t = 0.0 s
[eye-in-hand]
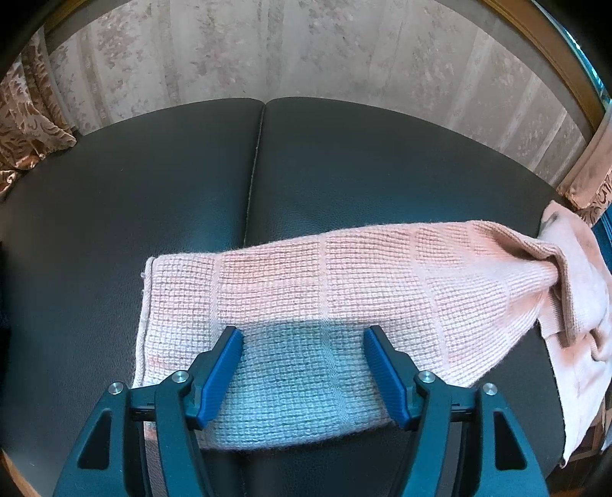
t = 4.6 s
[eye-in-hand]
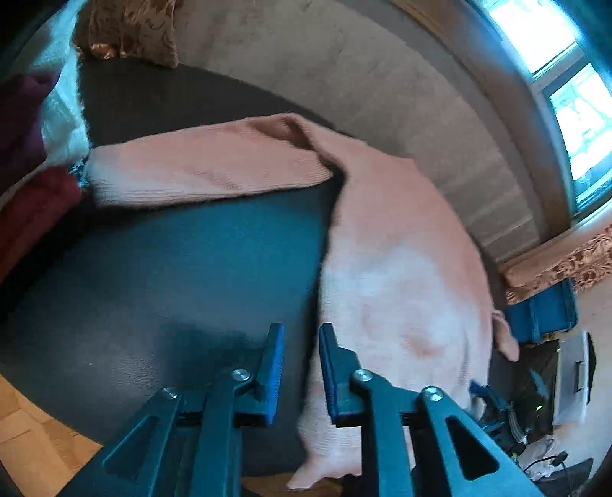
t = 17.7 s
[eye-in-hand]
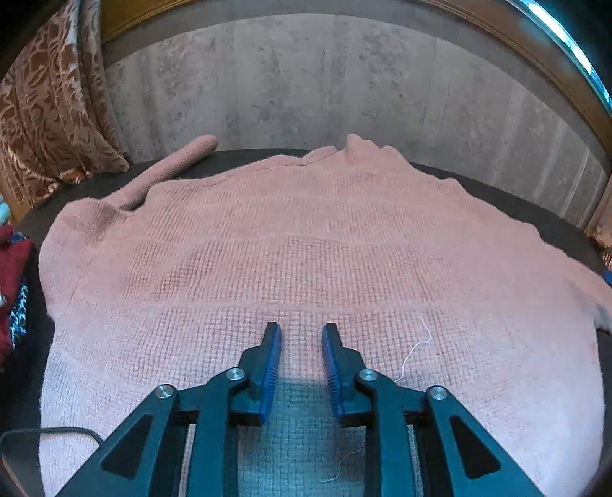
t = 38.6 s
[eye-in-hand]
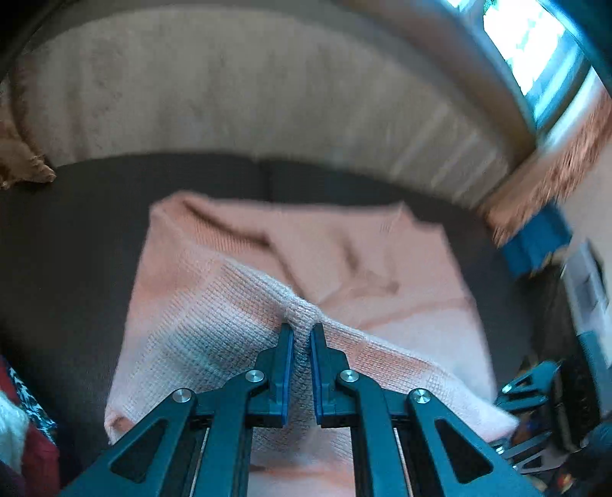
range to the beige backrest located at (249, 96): 33 cm
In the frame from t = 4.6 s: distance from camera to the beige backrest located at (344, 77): 35 cm
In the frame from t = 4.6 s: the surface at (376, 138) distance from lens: 47 cm
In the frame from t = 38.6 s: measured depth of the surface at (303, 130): 42 cm
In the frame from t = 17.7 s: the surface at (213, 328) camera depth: 12 cm
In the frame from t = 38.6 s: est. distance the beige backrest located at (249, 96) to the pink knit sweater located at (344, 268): 33 cm
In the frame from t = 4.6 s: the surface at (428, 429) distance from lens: 5 cm
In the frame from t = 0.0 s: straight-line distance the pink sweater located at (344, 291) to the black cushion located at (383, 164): 15 cm
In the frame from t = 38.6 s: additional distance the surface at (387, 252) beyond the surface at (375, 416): 29 cm
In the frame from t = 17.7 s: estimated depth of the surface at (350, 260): 15 cm
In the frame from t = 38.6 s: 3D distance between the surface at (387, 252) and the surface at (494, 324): 40 cm
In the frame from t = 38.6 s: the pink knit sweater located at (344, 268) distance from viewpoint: 29 cm
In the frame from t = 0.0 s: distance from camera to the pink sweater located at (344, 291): 13 cm
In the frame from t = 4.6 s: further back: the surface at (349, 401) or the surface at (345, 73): the surface at (345, 73)
